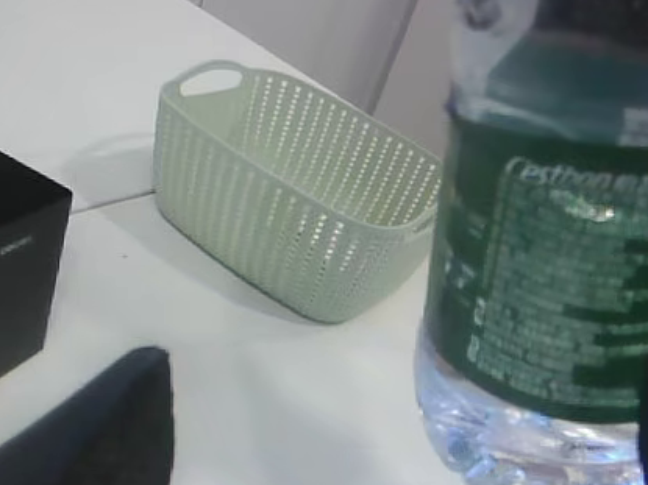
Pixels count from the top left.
The bottle: offset from the fingertips, in the hand frame? -> 2.6 centimetres right, 4.5 centimetres up and 0.8 centimetres back.
Check the distance from my fingertips to the green label. -> 3.8 centimetres.
